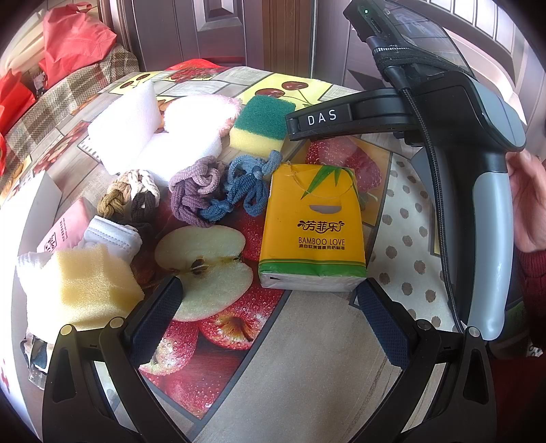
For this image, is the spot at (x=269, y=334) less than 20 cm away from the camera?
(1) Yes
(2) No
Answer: (1)
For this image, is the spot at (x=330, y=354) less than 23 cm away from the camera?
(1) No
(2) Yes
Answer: (2)
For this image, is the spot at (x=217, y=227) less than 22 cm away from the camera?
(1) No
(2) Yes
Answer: (2)
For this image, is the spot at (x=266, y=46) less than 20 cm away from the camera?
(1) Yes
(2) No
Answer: (2)
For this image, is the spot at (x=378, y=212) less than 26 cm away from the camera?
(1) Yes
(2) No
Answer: (1)
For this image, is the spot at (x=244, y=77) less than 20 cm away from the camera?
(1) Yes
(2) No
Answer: (2)
